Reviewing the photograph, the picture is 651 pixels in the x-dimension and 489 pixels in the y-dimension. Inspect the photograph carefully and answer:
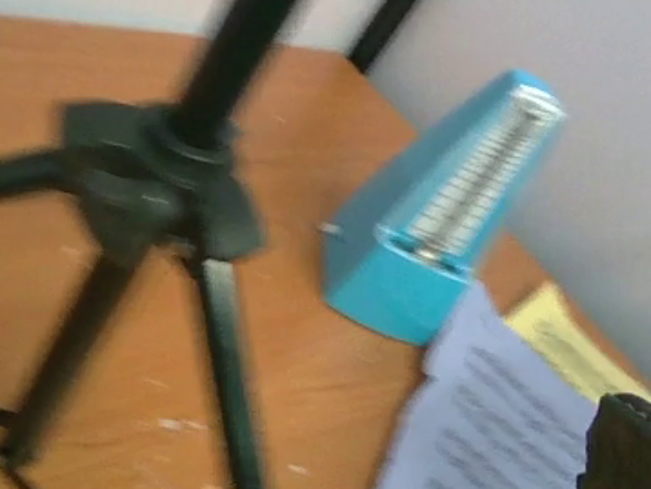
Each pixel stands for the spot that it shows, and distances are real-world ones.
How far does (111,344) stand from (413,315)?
0.227 m

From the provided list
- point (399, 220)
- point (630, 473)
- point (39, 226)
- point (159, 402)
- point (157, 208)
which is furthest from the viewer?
point (399, 220)

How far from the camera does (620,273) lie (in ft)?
2.467

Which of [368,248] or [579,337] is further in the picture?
[579,337]

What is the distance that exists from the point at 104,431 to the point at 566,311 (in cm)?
48.7

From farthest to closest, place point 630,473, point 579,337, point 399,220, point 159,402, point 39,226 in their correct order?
1. point 579,337
2. point 399,220
3. point 39,226
4. point 159,402
5. point 630,473

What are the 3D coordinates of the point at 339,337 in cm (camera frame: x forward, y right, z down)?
(51.1, 0.8, 6.4)

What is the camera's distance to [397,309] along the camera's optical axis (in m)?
0.527

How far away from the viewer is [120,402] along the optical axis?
0.375 meters

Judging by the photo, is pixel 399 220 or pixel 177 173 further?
pixel 399 220

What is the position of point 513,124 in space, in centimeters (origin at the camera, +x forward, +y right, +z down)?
(46.8, 12.0, -7.7)

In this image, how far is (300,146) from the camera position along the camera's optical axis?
66.6cm

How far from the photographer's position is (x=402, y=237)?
0.511 meters

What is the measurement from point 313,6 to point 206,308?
666 mm

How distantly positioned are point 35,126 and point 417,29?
0.536m

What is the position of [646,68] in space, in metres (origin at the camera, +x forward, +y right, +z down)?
(0.715, 0.309, -0.172)

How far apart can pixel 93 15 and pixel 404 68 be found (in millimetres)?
414

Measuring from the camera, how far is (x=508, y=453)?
52.0cm

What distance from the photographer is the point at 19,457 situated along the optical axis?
0.996ft

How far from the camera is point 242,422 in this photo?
0.200 meters

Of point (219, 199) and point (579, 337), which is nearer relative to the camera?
point (219, 199)

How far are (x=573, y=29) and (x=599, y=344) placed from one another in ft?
1.044

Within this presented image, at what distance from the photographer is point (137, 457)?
14.21 inches
